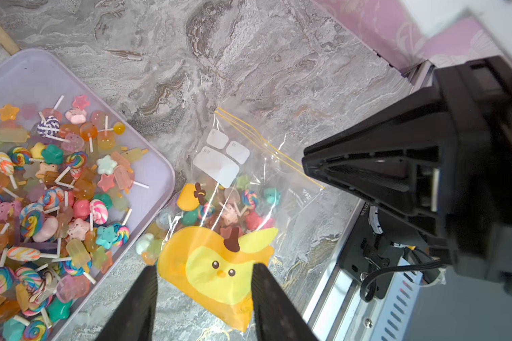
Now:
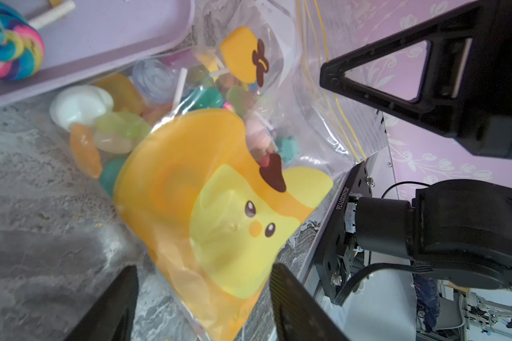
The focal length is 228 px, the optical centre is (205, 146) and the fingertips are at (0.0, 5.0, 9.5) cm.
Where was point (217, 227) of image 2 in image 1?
[200, 276]
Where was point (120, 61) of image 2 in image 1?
[151, 218]
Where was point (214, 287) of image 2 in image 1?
[213, 301]
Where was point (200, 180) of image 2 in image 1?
[185, 259]
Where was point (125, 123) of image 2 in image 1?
[155, 246]
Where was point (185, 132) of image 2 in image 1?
[174, 243]
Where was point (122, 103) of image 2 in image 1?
[157, 234]
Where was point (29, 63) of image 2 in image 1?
[126, 237]
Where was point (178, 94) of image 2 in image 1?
[170, 226]
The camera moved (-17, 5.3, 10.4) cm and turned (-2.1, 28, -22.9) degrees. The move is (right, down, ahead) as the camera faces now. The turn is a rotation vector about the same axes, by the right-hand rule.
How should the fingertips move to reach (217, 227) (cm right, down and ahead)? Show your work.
In image 1: (200, 276)
Lens distortion: small
Corrected for the turn = (200, 276) rotated by (2.1, -28, 22.9) degrees = (19, 252)
Parallax in x = 19 - 217 = -198 px
Pixels from centre = 19 - 205 = -186 px
Depth = (focal length * move right - pixels from centre * move ahead) / parallax = (228 * (-17) - (-186) * 10.4) / (-198) = (-3876 - (-1934.4)) / (-198) = -1941.6 / (-198) = 9.8 cm
Right of the camera: about 0.5 cm
Down from the camera: about 3.3 cm
From the fingertips = (right, down, depth) - fingertips = (0.5, 3.3, 9.8) - (0.0, 5.0, 9.5) = (0.5, -1.7, 0.3) cm
Is that point where the fingertips would close? maybe
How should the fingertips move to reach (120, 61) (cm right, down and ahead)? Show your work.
In image 1: (151, 218)
Lens distortion: small
Corrected for the turn = (151, 218) rotated by (2.1, -28, 22.9) degrees = (-25, 169)
Parallax in x = -25 - 120 = -145 px
Pixels from centre = -25 - 205 = -230 px
Depth = (focal length * move right - pixels from centre * move ahead) / parallax = (228 * (-17) - (-230) * 10.4) / (-145) = (-3876 - (-2392)) / (-145) = -1484 / (-145) = 10.2 cm
Right of the camera: about -3.8 cm
Down from the camera: about -3.6 cm
From the fingertips = (right, down, depth) - fingertips = (-3.8, -3.6, 10.2) - (0.0, 5.0, 9.5) = (-3.8, -8.6, 0.7) cm
Is that point where the fingertips would close? no
